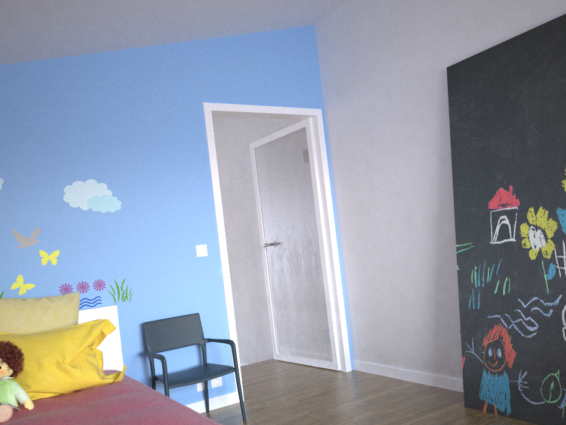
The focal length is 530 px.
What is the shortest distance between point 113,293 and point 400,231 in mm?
1967

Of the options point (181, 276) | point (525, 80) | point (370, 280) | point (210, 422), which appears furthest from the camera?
point (370, 280)

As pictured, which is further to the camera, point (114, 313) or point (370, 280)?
point (370, 280)

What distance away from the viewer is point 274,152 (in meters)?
4.79

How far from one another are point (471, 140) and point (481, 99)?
0.23 metres

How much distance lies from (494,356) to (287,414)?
4.22 ft

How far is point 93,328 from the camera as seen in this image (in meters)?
2.66

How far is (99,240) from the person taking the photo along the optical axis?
10.9ft

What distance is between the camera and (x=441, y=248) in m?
3.39

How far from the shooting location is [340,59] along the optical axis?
4.15m

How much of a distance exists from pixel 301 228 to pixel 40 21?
250 cm

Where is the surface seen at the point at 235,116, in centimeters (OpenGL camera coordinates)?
(-36, 72, -404)

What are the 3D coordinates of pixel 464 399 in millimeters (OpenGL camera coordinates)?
(1054, -1086, -3001)

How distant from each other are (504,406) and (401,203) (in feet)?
4.82

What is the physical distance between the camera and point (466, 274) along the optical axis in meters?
3.04

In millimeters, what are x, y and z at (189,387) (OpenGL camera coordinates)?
(-628, -1173, -3484)

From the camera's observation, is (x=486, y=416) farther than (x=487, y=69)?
No

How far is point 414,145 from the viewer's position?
3545 mm

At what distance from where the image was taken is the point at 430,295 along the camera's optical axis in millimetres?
3485

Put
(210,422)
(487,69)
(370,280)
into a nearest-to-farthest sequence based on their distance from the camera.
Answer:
(210,422)
(487,69)
(370,280)

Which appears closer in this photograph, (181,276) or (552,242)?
(552,242)

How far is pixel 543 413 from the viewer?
102 inches

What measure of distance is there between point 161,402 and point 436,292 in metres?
1.98
